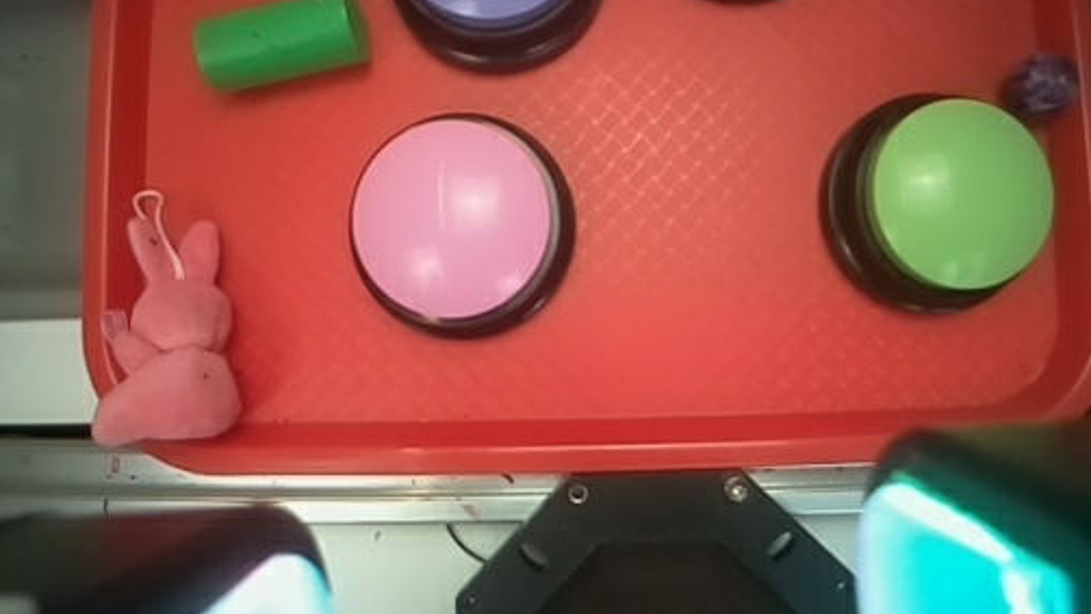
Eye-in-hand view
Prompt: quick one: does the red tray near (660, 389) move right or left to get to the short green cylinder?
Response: left

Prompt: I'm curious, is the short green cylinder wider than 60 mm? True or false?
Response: false

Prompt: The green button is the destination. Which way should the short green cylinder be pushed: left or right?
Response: right

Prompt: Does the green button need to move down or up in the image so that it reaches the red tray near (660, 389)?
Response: down

